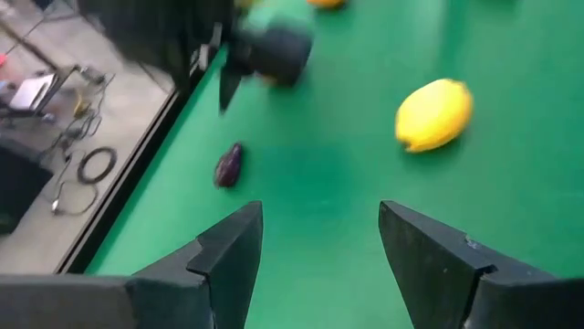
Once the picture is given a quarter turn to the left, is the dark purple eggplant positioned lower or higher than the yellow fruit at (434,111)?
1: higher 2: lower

2

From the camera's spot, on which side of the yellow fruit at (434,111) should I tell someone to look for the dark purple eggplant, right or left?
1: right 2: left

2

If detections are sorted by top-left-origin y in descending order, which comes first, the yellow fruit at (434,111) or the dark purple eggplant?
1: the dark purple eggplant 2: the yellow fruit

1

